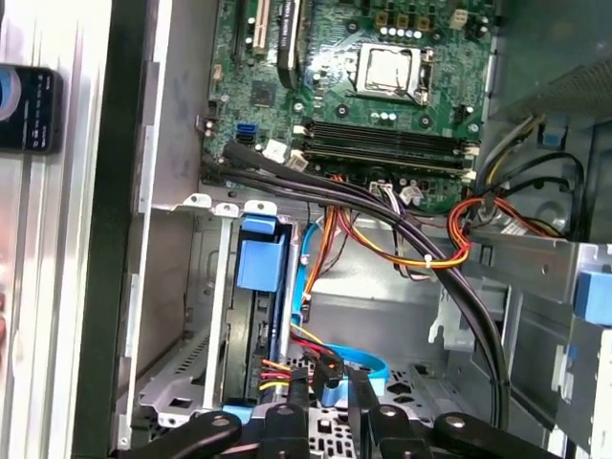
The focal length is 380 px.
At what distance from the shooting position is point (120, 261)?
187 millimetres

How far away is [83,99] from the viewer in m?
0.357

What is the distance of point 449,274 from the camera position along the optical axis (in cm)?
25.8

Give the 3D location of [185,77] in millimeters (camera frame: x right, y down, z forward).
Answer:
(-92, -119, 286)

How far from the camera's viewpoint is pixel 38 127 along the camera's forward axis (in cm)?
34.4

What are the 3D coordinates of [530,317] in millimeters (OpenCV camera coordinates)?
(182, 68, 304)

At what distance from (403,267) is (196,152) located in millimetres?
201

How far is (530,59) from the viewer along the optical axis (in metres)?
0.282

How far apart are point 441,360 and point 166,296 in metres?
0.259

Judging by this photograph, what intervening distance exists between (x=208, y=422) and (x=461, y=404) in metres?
0.268

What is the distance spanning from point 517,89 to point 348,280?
21.3cm

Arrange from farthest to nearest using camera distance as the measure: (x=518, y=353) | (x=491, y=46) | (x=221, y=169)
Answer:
(x=491, y=46) → (x=518, y=353) → (x=221, y=169)

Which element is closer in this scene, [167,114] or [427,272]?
[167,114]

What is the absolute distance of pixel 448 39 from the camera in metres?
0.332

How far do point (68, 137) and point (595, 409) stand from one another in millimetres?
439

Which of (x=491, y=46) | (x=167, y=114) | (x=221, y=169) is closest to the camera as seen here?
(x=167, y=114)

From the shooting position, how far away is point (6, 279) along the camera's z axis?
367mm

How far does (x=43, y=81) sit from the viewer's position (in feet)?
1.122

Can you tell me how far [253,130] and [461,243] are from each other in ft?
0.645

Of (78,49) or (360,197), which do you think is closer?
(360,197)

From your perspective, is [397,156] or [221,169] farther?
[397,156]

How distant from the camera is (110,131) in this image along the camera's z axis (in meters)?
0.184

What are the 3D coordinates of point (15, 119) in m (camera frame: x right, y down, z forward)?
(-0.268, -0.106, 0.344)
